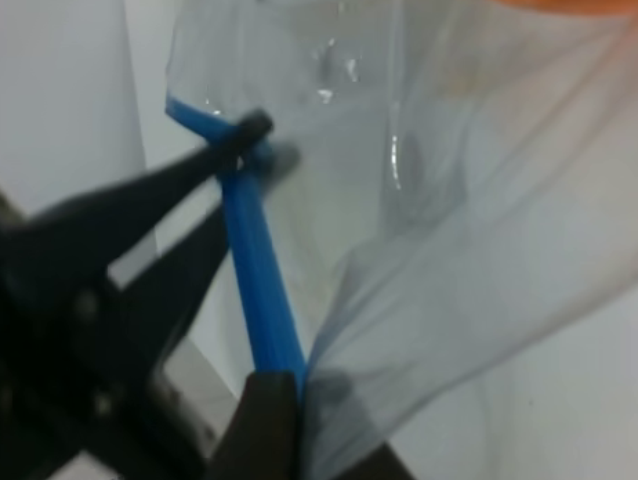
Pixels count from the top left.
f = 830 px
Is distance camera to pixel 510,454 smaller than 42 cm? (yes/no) Yes
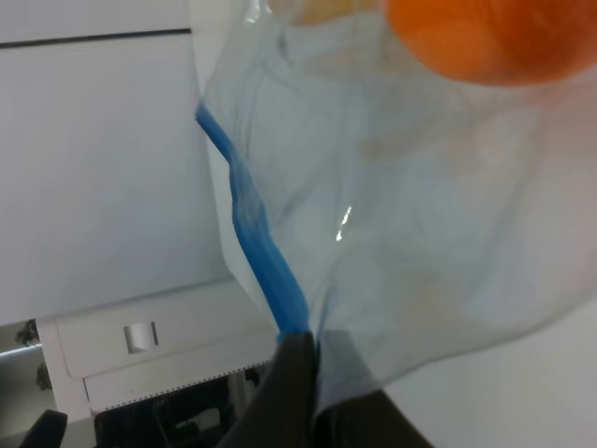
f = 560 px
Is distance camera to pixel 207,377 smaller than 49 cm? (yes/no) No
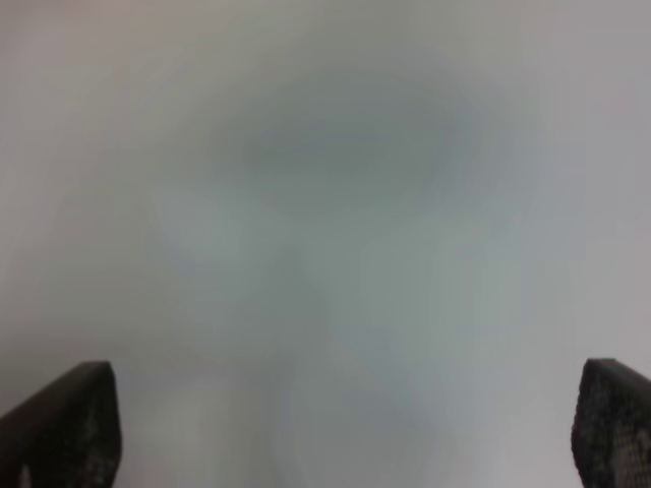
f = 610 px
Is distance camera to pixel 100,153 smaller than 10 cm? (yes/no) No
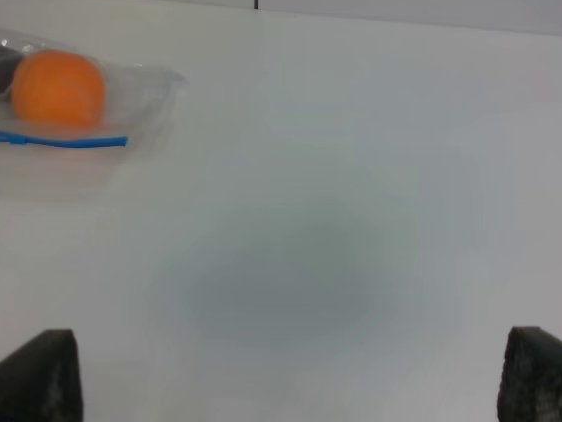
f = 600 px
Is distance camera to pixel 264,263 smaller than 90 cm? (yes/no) Yes
